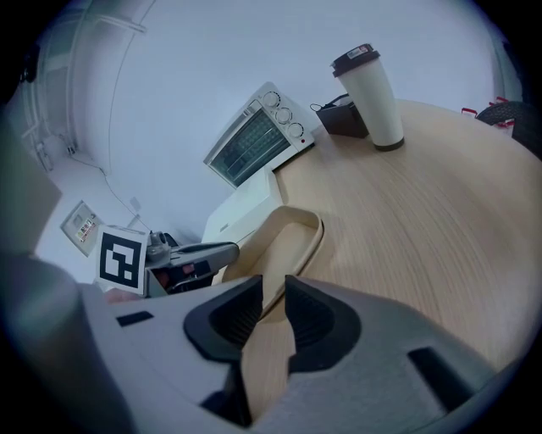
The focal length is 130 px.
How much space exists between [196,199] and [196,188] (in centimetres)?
13.3

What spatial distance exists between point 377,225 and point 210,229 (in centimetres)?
46.2

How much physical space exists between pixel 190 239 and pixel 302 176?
1831 mm

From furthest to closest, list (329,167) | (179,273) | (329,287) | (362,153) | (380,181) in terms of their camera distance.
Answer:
(329,167) → (362,153) → (380,181) → (179,273) → (329,287)

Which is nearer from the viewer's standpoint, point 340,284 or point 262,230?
point 340,284

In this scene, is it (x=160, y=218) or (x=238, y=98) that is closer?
(x=238, y=98)

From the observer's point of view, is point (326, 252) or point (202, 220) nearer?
point (326, 252)

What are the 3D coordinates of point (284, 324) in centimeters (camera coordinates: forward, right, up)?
(13.9, 1.8, -15.0)

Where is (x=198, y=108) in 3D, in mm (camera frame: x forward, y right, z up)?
(528, -403, 574)

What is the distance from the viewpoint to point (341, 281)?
0.431 ft

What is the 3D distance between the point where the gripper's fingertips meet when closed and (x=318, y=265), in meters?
0.096

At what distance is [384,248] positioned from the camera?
0.117 m

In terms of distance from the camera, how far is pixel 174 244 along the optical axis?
1181 millimetres

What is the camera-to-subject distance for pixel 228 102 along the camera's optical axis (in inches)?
19.98

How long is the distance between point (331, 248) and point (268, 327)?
0.147 meters

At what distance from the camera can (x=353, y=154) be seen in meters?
0.255

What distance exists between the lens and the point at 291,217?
207mm

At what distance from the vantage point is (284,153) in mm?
447

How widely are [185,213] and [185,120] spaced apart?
0.938 meters

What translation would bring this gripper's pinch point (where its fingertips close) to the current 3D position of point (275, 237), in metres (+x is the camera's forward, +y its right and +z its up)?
(0.110, 0.014, 0.010)

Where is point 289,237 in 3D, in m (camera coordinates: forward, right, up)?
(0.200, 0.028, -0.040)

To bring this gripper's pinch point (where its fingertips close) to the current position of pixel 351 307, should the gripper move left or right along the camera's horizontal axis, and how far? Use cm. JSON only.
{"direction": "right", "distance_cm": 4.9}

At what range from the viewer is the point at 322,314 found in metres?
0.060

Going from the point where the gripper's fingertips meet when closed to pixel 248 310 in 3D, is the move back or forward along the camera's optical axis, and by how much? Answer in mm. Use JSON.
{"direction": "back", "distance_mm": 27}

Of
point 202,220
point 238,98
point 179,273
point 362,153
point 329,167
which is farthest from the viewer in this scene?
point 202,220

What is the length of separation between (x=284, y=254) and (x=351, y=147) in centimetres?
31.3

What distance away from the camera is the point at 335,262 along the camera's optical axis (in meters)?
0.152
